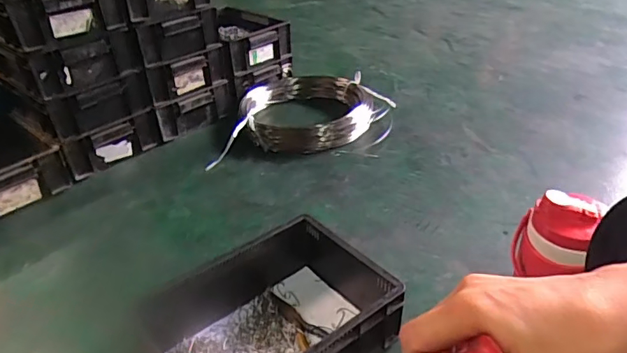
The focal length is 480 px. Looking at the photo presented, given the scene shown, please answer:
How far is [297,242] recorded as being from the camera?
2.999ft

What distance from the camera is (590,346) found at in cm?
22.2

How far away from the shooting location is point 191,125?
4.859 ft

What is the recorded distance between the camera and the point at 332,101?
1505 millimetres

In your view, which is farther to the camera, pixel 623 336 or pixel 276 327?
pixel 276 327

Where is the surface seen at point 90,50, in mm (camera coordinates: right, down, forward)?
(-517, -294, 1120)

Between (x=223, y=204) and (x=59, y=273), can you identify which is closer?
(x=59, y=273)

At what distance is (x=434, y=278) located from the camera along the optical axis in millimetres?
866

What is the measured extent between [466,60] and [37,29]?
139.1 centimetres

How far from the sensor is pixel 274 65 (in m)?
1.53

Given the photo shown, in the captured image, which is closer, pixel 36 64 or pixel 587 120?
pixel 36 64

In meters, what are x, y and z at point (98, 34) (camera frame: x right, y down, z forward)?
(-0.497, -0.329, 1.116)

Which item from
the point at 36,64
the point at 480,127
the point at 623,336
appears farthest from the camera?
the point at 480,127

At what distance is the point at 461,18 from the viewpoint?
218.3 centimetres

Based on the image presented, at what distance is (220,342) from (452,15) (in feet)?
6.14

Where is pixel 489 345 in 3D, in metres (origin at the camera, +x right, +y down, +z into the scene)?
(0.086, 0.083, 0.237)

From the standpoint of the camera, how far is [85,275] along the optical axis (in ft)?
3.07

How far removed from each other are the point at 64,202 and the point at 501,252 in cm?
100.8

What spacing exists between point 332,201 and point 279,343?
1.331 feet

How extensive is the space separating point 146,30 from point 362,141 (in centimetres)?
61.5

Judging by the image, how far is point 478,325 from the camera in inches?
9.50

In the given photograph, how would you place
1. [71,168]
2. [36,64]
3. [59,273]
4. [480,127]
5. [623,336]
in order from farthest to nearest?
[480,127] → [71,168] → [36,64] → [59,273] → [623,336]

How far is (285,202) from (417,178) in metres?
0.32
